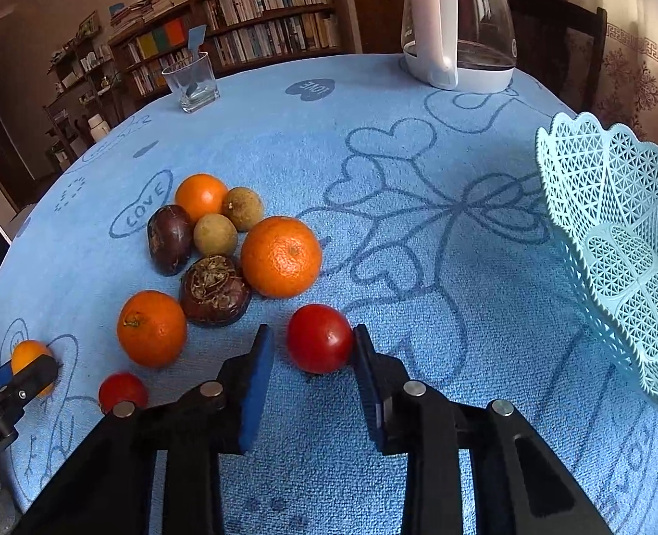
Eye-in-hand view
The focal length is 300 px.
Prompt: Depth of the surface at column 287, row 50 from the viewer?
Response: About 130.5 centimeters

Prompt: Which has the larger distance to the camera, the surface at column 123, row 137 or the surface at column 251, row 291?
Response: The surface at column 123, row 137

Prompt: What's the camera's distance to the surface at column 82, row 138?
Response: About 131.4 centimeters

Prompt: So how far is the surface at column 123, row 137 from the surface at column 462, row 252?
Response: About 47.7 centimeters

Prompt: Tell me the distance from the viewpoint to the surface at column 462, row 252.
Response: About 14.8 centimeters

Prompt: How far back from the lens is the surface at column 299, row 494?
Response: About 9.2 centimeters

